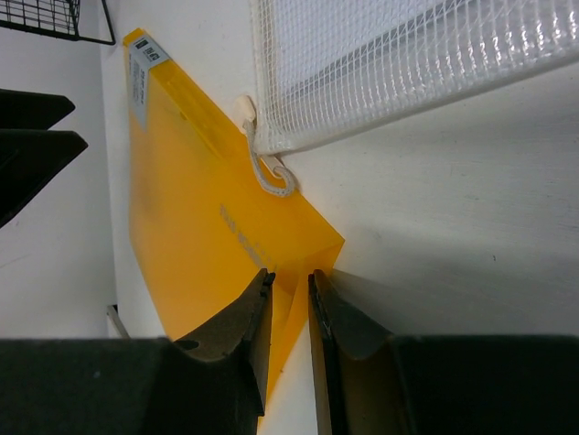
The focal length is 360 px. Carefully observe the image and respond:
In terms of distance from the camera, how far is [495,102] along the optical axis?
0.294 feet

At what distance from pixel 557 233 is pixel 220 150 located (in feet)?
0.52

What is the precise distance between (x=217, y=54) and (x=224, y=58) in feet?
0.04

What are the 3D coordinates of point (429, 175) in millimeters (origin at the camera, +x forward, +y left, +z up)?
(106, -42, 13)

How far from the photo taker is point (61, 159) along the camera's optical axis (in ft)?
0.77

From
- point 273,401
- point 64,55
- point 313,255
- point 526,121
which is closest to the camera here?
point 526,121

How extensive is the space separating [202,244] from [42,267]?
508mm

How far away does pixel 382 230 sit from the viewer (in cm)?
12.3

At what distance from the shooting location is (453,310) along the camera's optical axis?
0.339ft

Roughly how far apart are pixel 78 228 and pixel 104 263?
0.08 m

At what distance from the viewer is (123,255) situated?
0.51 meters

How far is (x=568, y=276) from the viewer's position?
80 mm

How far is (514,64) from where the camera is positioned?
3.32 inches

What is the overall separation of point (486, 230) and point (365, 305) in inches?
2.11

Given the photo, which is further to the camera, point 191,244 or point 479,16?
point 191,244

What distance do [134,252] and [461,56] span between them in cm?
42.6

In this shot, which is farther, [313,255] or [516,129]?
[313,255]

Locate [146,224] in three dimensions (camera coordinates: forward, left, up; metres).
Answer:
(0.371, 0.147, -0.008)

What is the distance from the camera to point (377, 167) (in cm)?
12.3

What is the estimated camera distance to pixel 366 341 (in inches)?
2.96

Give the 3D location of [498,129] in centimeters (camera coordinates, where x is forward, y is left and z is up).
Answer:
(9.0, -5.3, 2.2)

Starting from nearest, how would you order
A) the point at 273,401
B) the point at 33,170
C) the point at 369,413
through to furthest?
1. the point at 369,413
2. the point at 273,401
3. the point at 33,170
